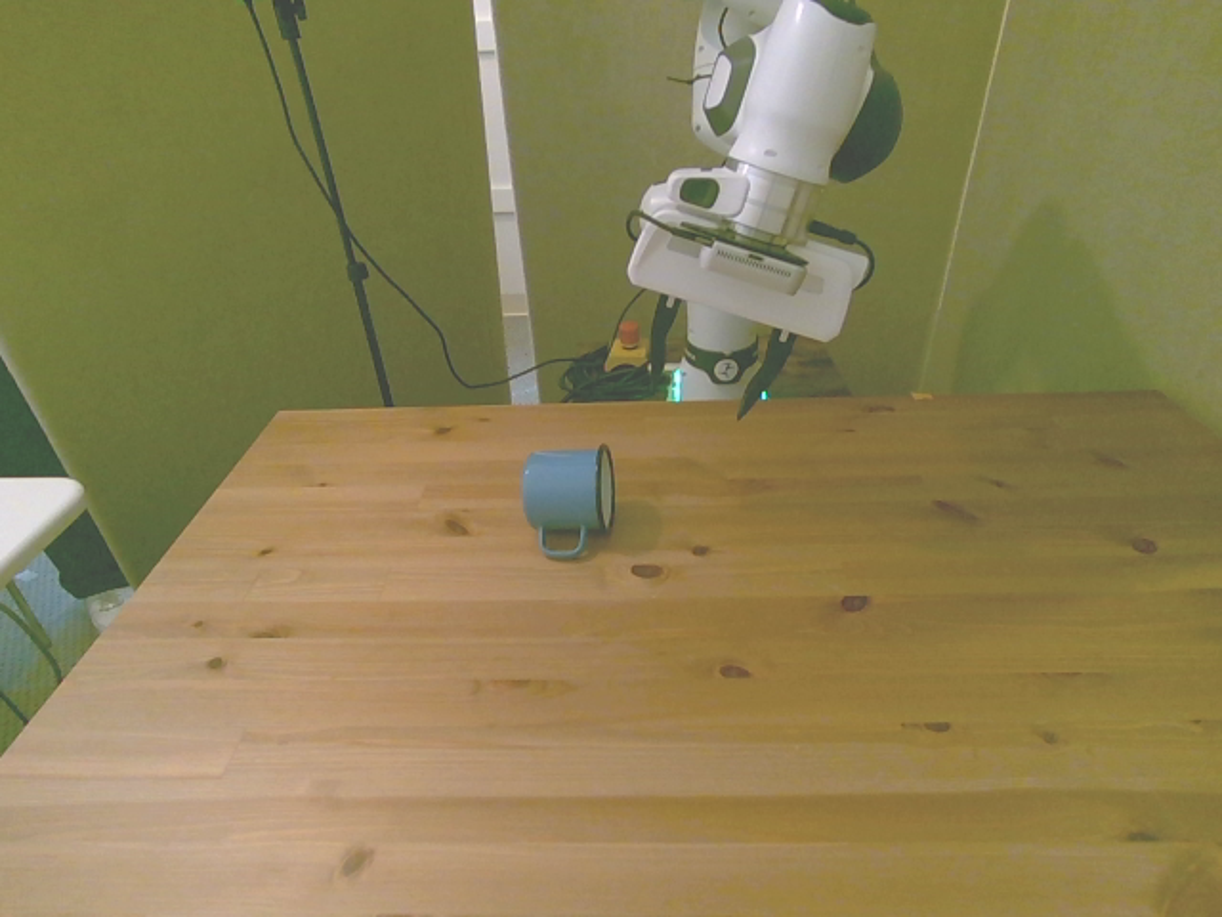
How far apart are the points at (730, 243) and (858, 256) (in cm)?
11.2
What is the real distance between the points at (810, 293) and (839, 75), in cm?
17.1
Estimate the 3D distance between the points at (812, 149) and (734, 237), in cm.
9.1
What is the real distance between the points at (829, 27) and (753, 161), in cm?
10.5
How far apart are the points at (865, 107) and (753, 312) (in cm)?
20.4
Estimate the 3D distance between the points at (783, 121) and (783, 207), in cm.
6.4
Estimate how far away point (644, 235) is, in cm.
65.4
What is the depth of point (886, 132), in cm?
67.4
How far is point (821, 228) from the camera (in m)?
0.648
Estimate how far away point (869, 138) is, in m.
0.673
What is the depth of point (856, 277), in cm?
66.2
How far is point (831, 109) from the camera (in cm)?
57.9
